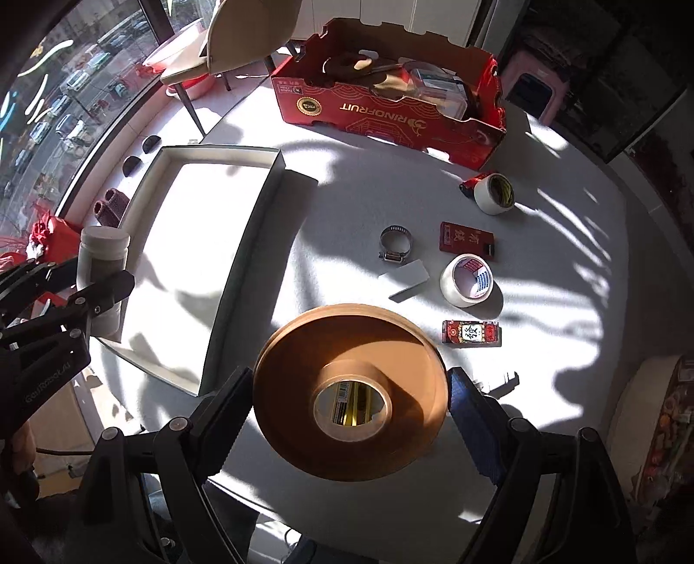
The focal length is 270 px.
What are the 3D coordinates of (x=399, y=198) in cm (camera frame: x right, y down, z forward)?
(6.0, -11.6, 30.0)

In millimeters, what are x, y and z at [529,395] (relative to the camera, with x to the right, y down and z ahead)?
(220, 120, 257)

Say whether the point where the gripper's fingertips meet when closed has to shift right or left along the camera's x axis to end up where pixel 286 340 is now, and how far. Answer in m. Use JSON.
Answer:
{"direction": "left", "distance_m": 0.025}

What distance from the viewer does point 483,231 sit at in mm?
282

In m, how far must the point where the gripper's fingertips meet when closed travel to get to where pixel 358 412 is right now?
0.143

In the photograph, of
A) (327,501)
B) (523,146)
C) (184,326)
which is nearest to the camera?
(327,501)

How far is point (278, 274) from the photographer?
0.281 m

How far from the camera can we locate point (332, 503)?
0.765ft

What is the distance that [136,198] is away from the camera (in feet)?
0.880

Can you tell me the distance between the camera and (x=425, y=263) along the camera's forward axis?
28.5cm

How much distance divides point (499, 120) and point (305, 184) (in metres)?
0.255

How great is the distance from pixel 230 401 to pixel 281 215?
0.252m

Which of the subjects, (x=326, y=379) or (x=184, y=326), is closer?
(x=326, y=379)

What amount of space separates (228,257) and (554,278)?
41.6cm

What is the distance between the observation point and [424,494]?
23.5 cm

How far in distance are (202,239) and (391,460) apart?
0.988 ft

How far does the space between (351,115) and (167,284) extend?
310 millimetres

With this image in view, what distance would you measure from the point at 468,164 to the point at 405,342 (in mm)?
314

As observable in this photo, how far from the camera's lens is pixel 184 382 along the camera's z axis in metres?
0.242

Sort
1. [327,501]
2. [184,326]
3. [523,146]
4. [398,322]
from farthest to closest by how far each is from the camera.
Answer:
[523,146]
[184,326]
[327,501]
[398,322]

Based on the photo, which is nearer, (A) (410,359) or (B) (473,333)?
(A) (410,359)

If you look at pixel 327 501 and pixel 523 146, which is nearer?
pixel 327 501

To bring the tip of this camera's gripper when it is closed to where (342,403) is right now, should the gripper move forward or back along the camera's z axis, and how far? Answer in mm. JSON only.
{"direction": "forward", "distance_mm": 120}

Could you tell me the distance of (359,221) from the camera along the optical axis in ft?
0.963

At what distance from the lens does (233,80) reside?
1.045 meters

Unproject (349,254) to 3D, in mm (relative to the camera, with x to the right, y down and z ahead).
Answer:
(0, -45, 286)

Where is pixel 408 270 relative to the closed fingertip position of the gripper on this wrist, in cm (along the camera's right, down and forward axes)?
(6.1, -6.3, 14.4)
